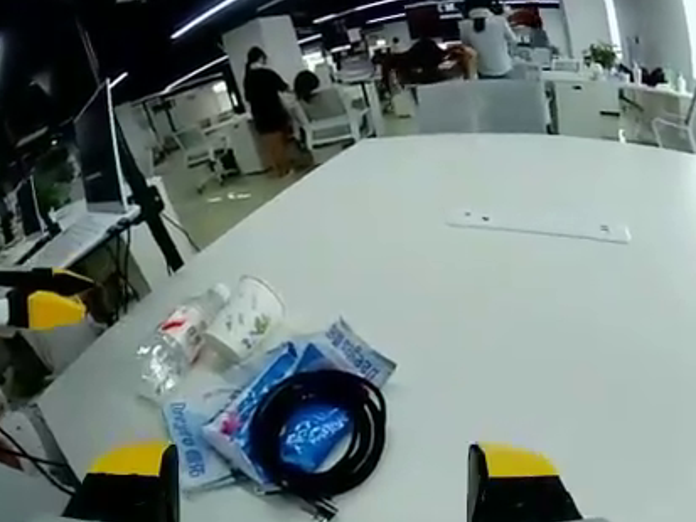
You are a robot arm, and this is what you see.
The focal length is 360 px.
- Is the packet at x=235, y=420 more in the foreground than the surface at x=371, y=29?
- yes
